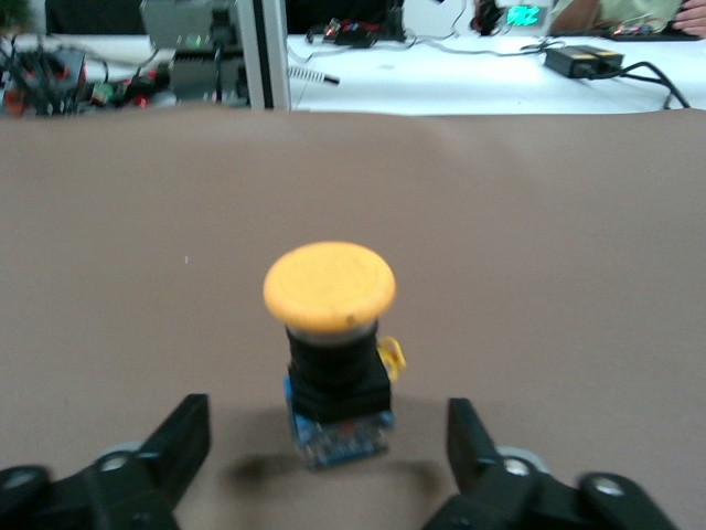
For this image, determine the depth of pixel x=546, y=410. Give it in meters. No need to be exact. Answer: Around 0.18 m.
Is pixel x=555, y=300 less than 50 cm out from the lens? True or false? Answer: True.
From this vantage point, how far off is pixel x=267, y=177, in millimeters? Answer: Around 354 mm.
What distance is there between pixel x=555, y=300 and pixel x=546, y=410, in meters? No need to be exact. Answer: Around 0.08 m.
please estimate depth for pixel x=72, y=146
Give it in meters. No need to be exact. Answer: Around 0.41 m.
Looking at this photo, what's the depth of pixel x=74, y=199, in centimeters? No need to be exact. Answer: Around 32 cm.
